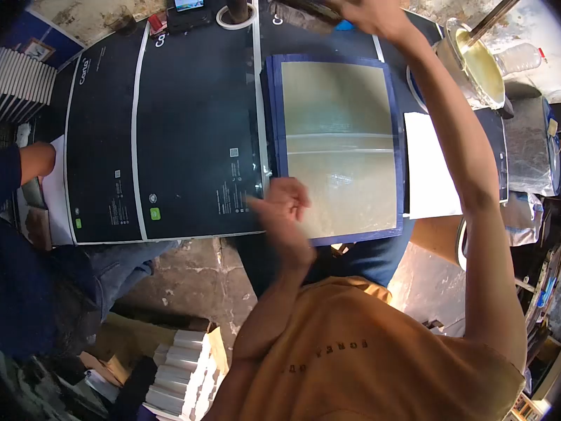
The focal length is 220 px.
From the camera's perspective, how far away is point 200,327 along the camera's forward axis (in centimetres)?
138.6

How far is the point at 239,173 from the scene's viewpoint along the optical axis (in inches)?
15.71

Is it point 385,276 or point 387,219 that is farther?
point 385,276

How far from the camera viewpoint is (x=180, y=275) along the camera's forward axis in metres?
1.304

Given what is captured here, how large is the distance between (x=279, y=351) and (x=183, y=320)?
1473 mm

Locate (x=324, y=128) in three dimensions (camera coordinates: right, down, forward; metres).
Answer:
(0.067, -0.125, 0.305)

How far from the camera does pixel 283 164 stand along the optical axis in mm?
315

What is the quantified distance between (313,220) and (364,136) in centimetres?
15.7

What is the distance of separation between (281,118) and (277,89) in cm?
5.0

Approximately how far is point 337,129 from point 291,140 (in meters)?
0.072

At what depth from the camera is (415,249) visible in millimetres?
1371

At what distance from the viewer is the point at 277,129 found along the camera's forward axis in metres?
0.310

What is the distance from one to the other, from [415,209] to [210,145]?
0.461 meters

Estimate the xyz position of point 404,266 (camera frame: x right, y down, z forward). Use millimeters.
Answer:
(942, 431, 1397)

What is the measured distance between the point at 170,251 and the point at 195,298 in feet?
1.234

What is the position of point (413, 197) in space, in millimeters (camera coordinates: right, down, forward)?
(297, -28, 414)

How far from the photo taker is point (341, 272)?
1.735 ft

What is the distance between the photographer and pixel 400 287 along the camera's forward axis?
1.418m

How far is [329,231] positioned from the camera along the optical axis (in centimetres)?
32.7
